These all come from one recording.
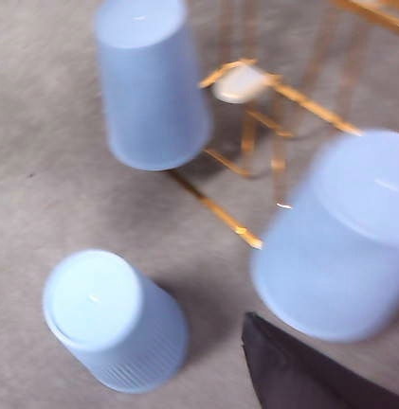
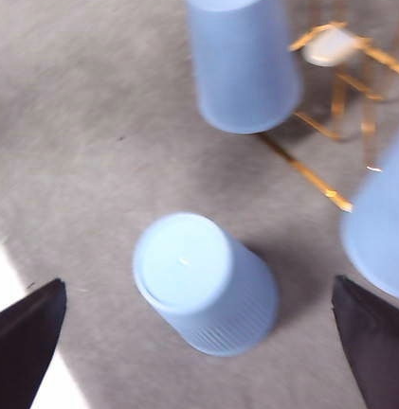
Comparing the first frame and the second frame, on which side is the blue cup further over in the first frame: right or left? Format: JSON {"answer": "left"}
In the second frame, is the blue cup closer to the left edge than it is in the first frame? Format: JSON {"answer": "no"}
